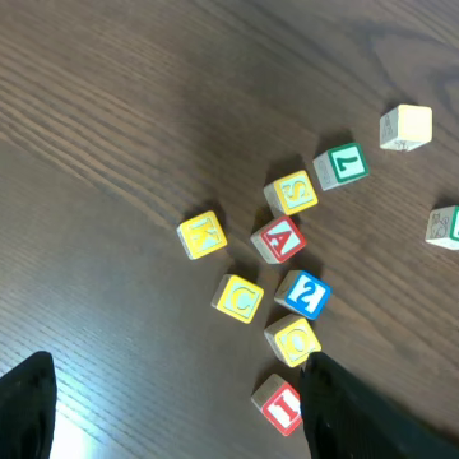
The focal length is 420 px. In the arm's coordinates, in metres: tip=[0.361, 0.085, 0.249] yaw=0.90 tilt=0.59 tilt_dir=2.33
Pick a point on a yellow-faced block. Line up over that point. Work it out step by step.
Yellow-faced block: at (290, 193)
Spot straight below the gripper: (143, 307)
Offset right in the image ≈ 0.116 m
Offset up in the image ≈ 0.095 m
Image right, in the arm's axes = (cos(yaw), sin(yaw)) = (cos(0.90), sin(0.90)) = (0.622, 0.783)
Image up, in the arm's axes = (-sin(yaw), cos(yaw)) = (-0.783, 0.622)
Move = offset right × image right + offset up × image up = 0.116 × (0.622, 0.783) + 0.095 × (-0.783, 0.622) = (-0.002, 0.150) m
New position = tip + move = (0.361, 0.085) + (-0.002, 0.150) = (0.359, 0.235) m
Length of the move = √((-0.002)² + 0.150²) = 0.150 m
Lined up before the move (within 0.02 m)? 0.150 ≥ 0.02, so no
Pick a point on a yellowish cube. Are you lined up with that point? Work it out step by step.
Yellowish cube: at (202, 235)
Spot straight below the gripper: (143, 307)
Offset right in the image ≈ 0.045 m
Offset up in the image ≈ 0.060 m
Image right, in the arm's axes = (cos(yaw), sin(yaw)) = (cos(0.90), sin(0.90)) = (0.622, 0.783)
Image up, in the arm's axes = (-sin(yaw), cos(yaw)) = (-0.783, 0.622)
Move = offset right × image right + offset up × image up = 0.045 × (0.622, 0.783) + 0.060 × (-0.783, 0.622) = (-0.019, 0.073) m
New position = tip + move = (0.361, 0.085) + (-0.019, 0.073) = (0.342, 0.158) m
Length of the move = √((-0.019)² + 0.073²) = 0.075 m
Lined up (within 0.02 m)? 0.075 ≥ 0.02, so no
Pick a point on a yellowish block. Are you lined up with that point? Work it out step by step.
Yellowish block: at (406, 126)
Spot straight below the gripper: (143, 307)
Offset right in the image ≈ 0.219 m
Offset up in the image ≈ 0.156 m
Image right, in the arm's axes = (cos(yaw), sin(yaw)) = (cos(0.90), sin(0.90)) = (0.622, 0.783)
Image up, in the arm's axes = (-sin(yaw), cos(yaw)) = (-0.783, 0.622)
Move = offset right × image right + offset up × image up = 0.219 × (0.622, 0.783) + 0.156 × (-0.783, 0.622) = (0.014, 0.269) m
New position = tip + move = (0.361, 0.085) + (0.014, 0.269) = (0.375, 0.354) m
Length of the move = √(0.014² + 0.269²) = 0.269 m
Lined up (within 0.02 m)? 0.269 ≥ 0.02, so no
